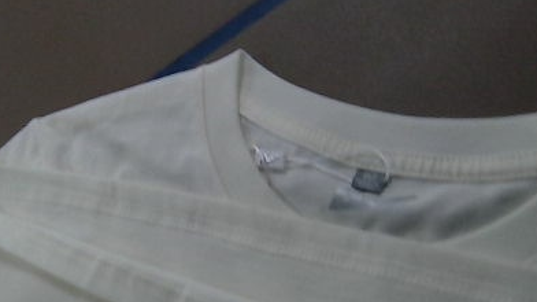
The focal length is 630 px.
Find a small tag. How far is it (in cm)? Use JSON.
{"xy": [366, 180], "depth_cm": 29.9}
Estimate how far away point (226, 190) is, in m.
0.326
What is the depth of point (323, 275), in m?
0.300
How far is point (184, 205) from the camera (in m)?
0.334
